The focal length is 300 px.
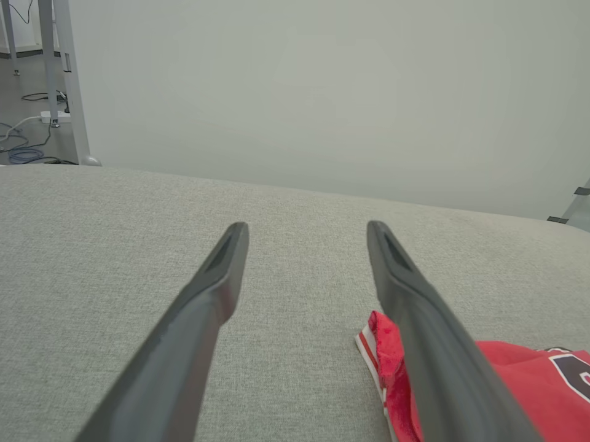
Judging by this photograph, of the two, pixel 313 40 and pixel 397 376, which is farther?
pixel 313 40

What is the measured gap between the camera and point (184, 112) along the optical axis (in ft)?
2.03

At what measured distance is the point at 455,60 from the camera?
56.0 cm

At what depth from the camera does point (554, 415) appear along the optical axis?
18.8cm

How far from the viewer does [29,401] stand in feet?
0.56

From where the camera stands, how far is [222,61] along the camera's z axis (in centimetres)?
56.3

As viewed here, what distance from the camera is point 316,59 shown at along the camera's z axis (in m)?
0.56

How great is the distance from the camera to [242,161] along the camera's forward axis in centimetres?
68.1

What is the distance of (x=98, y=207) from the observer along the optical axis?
1.081 ft

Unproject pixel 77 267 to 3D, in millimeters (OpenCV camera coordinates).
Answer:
(-187, 40, 254)

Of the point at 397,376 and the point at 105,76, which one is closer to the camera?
the point at 397,376

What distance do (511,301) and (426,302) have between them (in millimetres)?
322

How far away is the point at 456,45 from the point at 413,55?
8.0cm

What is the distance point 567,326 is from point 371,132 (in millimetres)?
472

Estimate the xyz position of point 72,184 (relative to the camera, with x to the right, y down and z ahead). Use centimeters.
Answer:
(-27.8, -4.6, 36.8)

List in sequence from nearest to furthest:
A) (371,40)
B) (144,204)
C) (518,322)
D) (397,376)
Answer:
(397,376)
(518,322)
(144,204)
(371,40)

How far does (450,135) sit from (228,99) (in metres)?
0.48

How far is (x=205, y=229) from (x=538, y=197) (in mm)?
824

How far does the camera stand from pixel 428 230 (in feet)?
1.37

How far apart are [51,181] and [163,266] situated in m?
0.23

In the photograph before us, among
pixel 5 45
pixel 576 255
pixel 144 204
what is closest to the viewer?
pixel 144 204

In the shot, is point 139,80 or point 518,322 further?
point 139,80

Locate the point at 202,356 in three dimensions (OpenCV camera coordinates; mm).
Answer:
(-21, 31, 69)
